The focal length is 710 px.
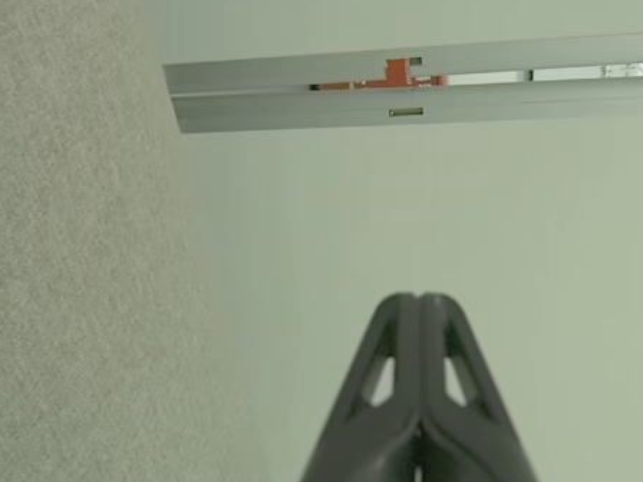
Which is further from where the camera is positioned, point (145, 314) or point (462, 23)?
point (462, 23)

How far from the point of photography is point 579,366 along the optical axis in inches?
33.45

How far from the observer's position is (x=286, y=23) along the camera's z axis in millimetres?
711

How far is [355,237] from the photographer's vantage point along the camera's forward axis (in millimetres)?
812

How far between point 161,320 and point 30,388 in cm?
11.2

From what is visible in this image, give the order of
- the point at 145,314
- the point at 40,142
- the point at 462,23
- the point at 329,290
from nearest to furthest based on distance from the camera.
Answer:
the point at 40,142 → the point at 145,314 → the point at 462,23 → the point at 329,290

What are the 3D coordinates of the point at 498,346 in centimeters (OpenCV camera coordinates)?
(22.1, 13.1, 85.0)

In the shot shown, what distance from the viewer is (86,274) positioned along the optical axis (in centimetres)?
29.4

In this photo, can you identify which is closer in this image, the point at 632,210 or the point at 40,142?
the point at 40,142

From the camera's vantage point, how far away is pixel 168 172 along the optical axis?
39.0 cm

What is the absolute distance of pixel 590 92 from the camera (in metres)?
0.693

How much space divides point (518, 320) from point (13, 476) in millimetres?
683

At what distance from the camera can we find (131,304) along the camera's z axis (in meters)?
0.331

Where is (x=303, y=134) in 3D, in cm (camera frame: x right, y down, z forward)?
(-1.7, -11.4, 76.2)

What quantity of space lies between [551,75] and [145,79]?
462 mm

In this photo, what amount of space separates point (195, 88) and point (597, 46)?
410 mm

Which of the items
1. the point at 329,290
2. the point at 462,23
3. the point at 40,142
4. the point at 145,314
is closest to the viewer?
the point at 40,142

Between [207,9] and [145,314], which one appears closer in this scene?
[145,314]

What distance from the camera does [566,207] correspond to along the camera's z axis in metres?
0.753

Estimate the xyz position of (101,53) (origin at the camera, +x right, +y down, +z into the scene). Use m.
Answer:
(-0.095, -0.081, 0.320)

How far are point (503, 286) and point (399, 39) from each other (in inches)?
12.13

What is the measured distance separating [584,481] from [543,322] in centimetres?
28.8

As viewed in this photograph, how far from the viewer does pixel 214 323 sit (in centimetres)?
45.4
